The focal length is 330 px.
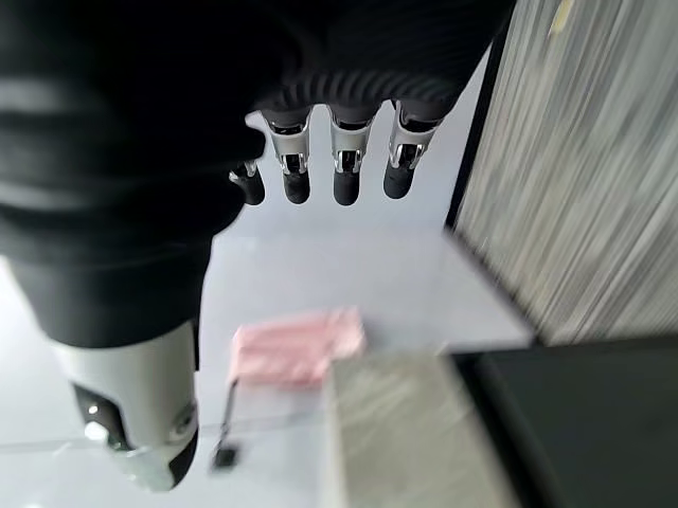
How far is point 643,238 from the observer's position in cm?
69.7

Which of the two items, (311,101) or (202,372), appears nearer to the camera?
(311,101)

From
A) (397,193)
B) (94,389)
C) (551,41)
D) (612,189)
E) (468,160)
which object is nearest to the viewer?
(94,389)

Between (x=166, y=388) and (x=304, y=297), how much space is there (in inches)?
41.30

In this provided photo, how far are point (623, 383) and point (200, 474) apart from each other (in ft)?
2.494

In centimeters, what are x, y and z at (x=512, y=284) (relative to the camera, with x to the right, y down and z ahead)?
(62.9, 4.3, 110.2)

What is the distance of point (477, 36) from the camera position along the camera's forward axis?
0.213ft

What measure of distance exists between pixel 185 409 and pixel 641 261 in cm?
95.6

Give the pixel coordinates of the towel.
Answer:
(297, 345)

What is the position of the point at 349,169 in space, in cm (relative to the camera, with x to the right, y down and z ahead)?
(1.4, -5.0, 16.4)

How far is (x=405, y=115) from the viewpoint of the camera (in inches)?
4.60

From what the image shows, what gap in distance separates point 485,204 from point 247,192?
1.239 metres

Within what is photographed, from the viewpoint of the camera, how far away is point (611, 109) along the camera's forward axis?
73.6cm

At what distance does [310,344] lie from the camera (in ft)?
3.028

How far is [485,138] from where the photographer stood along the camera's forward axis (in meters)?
1.168

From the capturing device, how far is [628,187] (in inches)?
28.25

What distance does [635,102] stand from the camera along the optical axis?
2.250 ft

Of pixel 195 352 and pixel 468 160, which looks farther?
pixel 468 160
